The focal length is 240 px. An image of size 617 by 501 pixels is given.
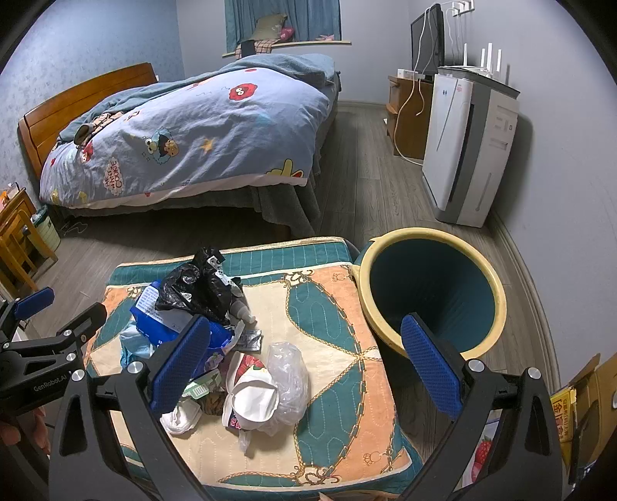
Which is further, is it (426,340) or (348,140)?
(348,140)

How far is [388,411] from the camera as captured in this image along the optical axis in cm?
22.5

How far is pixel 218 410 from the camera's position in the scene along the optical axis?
0.778 ft

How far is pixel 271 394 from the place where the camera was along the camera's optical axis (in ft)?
0.694

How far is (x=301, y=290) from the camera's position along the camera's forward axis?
367 mm

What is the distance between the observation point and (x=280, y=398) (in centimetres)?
21.5

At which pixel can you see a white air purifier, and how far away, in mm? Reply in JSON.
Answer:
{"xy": [467, 153], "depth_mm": 618}

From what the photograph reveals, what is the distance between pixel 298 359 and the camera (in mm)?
246

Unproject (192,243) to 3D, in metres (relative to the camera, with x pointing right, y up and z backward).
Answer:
(-0.420, 0.035, -0.815)

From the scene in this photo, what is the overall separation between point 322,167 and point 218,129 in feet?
2.477

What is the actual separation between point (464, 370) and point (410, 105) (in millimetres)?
1407

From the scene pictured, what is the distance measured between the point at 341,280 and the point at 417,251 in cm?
17.0

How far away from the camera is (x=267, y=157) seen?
0.484 meters

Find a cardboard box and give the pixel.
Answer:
(579, 408)

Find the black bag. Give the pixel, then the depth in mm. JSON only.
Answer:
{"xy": [201, 285], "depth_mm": 264}

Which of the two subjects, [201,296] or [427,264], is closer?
[201,296]

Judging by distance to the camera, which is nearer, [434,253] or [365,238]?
[434,253]

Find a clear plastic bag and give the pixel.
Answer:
(287, 370)

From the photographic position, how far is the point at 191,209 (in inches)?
38.60

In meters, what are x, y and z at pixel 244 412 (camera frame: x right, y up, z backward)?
(-0.061, -0.160, -0.193)

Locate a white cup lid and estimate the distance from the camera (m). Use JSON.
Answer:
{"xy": [254, 401], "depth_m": 0.205}

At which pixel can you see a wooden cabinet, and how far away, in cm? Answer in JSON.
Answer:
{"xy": [408, 115], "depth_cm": 108.7}

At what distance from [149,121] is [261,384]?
82.0 centimetres
